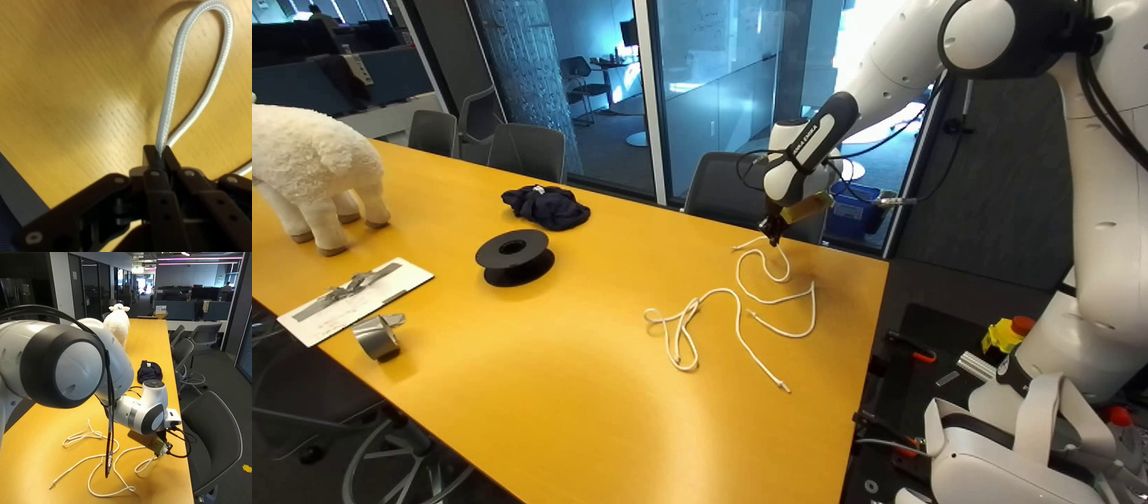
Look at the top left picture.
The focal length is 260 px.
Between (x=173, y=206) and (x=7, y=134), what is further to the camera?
(x=7, y=134)

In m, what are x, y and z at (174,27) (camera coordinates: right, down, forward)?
(0.035, -0.073, 0.194)

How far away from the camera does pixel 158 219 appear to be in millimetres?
88

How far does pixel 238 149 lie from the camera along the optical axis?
23.6cm

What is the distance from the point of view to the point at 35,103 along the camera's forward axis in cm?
21.8

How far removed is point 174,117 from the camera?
22.3 cm

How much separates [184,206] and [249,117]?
0.132 meters

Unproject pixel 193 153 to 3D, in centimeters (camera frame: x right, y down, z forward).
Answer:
(6.1, 2.5, 23.8)

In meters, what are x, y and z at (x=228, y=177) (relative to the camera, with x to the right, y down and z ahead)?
(0.049, 0.025, 0.125)

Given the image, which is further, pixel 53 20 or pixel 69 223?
pixel 53 20

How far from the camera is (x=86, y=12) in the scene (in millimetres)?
189

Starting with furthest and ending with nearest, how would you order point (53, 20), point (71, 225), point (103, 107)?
1. point (103, 107)
2. point (53, 20)
3. point (71, 225)

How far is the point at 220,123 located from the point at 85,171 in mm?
130

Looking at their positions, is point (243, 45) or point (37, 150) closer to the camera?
point (243, 45)

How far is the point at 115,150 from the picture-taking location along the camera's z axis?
23.7 centimetres

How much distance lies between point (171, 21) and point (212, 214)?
14.7 centimetres

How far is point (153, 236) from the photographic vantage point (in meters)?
0.078

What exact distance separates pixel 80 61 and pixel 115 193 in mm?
128

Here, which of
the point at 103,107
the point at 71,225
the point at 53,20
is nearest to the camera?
the point at 71,225

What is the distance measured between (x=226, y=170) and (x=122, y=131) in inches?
4.08

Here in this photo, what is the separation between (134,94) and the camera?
0.215 m

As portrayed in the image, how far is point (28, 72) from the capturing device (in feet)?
0.679

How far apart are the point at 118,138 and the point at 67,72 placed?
0.073 metres
